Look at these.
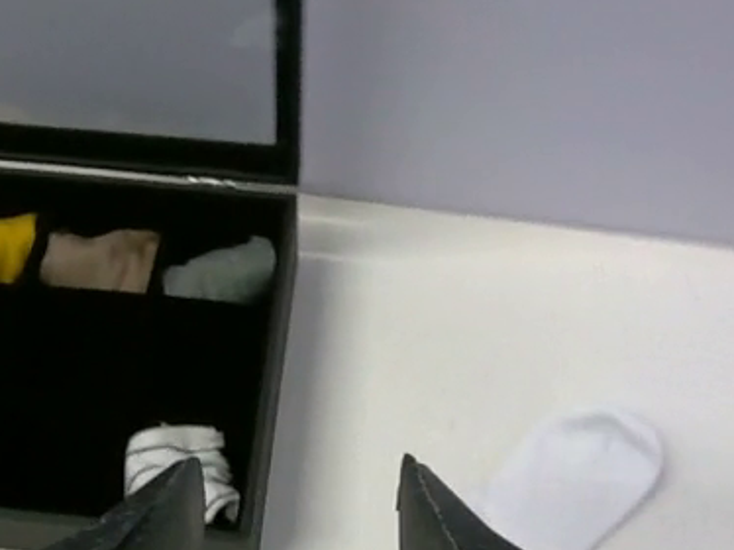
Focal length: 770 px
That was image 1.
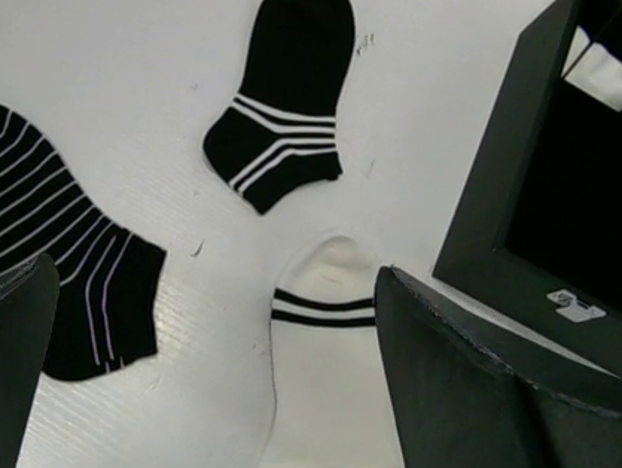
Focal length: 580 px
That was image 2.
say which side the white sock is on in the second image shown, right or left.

right

